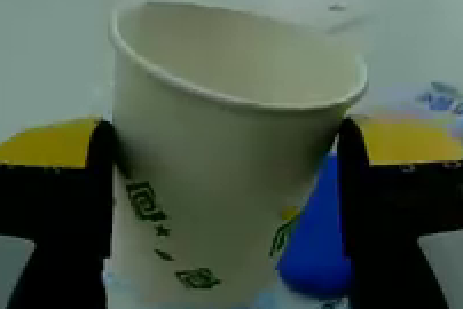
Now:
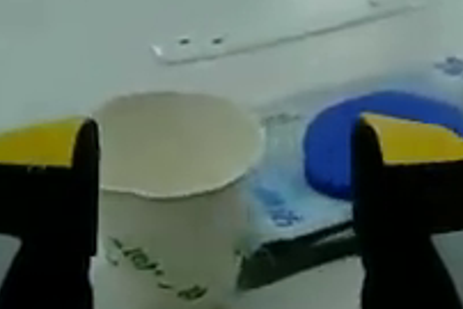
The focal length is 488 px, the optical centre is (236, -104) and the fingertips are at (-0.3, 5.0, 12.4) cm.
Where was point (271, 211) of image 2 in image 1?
out of view
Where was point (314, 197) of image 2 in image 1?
[296, 304]
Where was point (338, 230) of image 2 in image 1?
out of view
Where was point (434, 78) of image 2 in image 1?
[420, 112]
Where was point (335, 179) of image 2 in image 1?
[322, 271]
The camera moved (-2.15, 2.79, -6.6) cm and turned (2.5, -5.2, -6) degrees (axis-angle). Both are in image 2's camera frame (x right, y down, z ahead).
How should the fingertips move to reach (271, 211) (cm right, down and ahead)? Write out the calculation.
Match in image 1: out of view, so can't triangulate
Estimated depth ≈ 19.1 cm
Right of the camera ≈ 1.7 cm
Down from the camera ≈ 14.6 cm
From the fingertips = (right, down, depth) − fingertips = (1.7, 14.6, 19.1) − (-0.3, 5.0, 12.4) = (2.0, 9.6, 6.7) cm
Between the fingers? no
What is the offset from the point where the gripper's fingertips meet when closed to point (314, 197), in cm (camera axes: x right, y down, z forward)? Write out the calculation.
Match in image 1: (296, 304)
Lens distortion: too large to triangulate
Estimated depth ≈ 21.0 cm
Right of the camera ≈ 4.0 cm
Down from the camera ≈ 15.2 cm
From the fingertips = (right, down, depth) − fingertips = (4.0, 15.2, 21.0) − (-0.3, 5.0, 12.4) = (4.3, 10.2, 8.6) cm
Between the fingers? no
